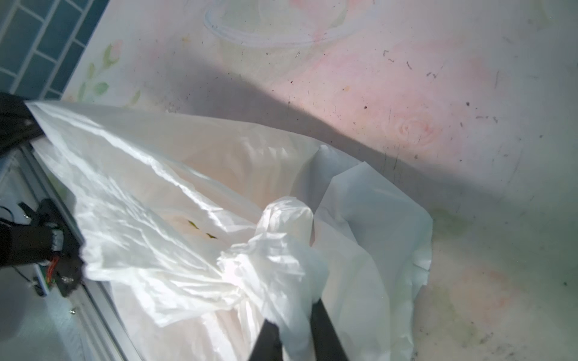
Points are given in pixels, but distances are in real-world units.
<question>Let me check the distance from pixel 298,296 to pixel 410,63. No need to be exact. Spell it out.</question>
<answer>Twenty-five centimetres</answer>
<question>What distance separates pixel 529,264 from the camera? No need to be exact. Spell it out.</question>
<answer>Seventeen centimetres</answer>
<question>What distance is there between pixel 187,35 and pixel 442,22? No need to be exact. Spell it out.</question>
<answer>Thirty-seven centimetres</answer>
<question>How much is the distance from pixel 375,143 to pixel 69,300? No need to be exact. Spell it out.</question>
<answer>Fifty-six centimetres</answer>
